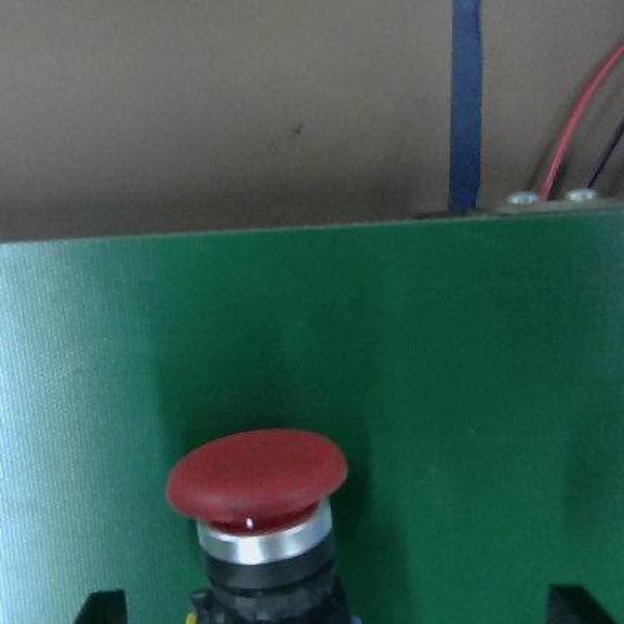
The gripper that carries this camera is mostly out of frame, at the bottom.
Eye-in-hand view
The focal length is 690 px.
* **EE-frame delta to the red button located at (251, 482) (cm; positive means right and up and forward):** (-1.8, 3.3, -1.3)
